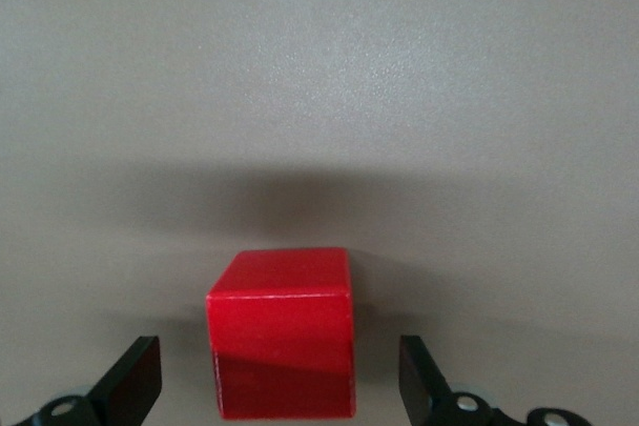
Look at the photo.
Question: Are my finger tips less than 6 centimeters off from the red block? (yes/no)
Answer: Yes

